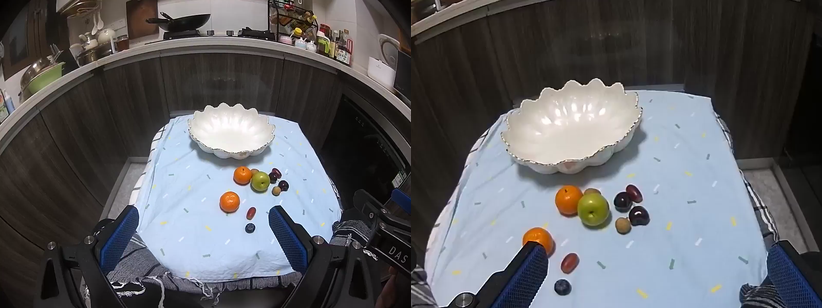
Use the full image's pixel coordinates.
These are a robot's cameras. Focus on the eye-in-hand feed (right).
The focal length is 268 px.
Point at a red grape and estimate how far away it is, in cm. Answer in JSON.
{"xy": [570, 262], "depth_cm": 32.8}
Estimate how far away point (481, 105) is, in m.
0.787
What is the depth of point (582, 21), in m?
0.649
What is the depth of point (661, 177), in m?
0.456
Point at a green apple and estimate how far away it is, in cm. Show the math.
Position in the image: (593, 209)
Opposite edges: (581, 198), (604, 221)
Apparent size = √((604 − 581)² + (221 − 198)²) = 33 px
Physical size ≈ 4.7 cm
Depth = focal length × physical size ÷ apparent size = 268 × 4.7 ÷ 33 = 38.2 cm
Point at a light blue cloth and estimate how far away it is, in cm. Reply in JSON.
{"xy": [653, 256], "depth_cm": 34.4}
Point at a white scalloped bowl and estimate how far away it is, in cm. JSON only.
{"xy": [571, 131], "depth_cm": 55.6}
